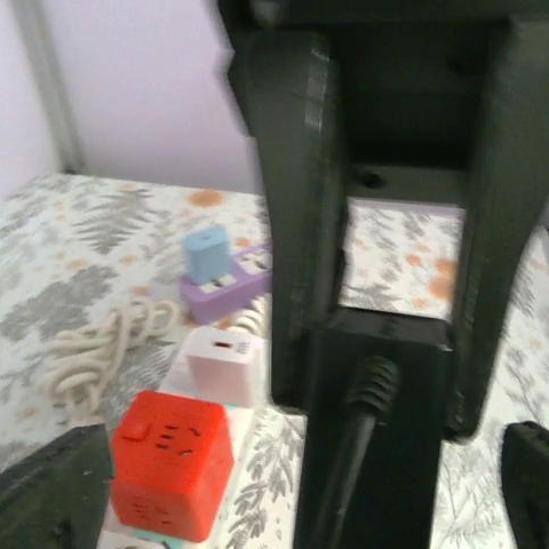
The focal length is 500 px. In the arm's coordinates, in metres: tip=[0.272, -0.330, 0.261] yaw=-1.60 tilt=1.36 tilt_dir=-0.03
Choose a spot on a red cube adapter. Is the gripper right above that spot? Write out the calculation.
Red cube adapter: pixel (172, 439)
Spot straight below the gripper: (303, 452)
Gap right in the image ≈ -0.075 m
Gap up in the image ≈ 0.113 m
Image right, in the arm's axes = (cos(yaw), sin(yaw)) = (cos(-1.60), sin(-1.60)) = (-0.029, -1.000)
Image up, in the arm's axes = (-sin(yaw), cos(yaw)) = (1.000, -0.029)
Move = gap right × image right + gap up × image up = -0.075 × (-0.029, -1.000) + 0.113 × (1.000, -0.029) = (0.115, 0.072) m
New position = tip + move = (0.272, -0.330) + (0.115, 0.072) = (0.387, -0.258) m
Length of the move = √(0.115² + 0.072²) = 0.136 m
Lined up (within 0.02 m)? 0.136 ≥ 0.02, so no
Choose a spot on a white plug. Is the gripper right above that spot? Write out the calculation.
White plug: pixel (222, 351)
Spot straight below the gripper: (303, 452)
Gap right in the image ≈ -0.057 m
Gap up in the image ≈ 0.189 m
Image right, in the arm's axes = (cos(yaw), sin(yaw)) = (cos(-1.60), sin(-1.60)) = (-0.029, -1.000)
Image up, in the arm's axes = (-sin(yaw), cos(yaw)) = (1.000, -0.029)
Move = gap right × image right + gap up × image up = -0.057 × (-0.029, -1.000) + 0.189 × (1.000, -0.029) = (0.191, 0.052) m
New position = tip + move = (0.272, -0.330) + (0.191, 0.052) = (0.463, -0.278) m
Length of the move = √(0.191² + 0.052²) = 0.198 m
Lined up (within 0.02 m)? 0.198 ≥ 0.02, so no
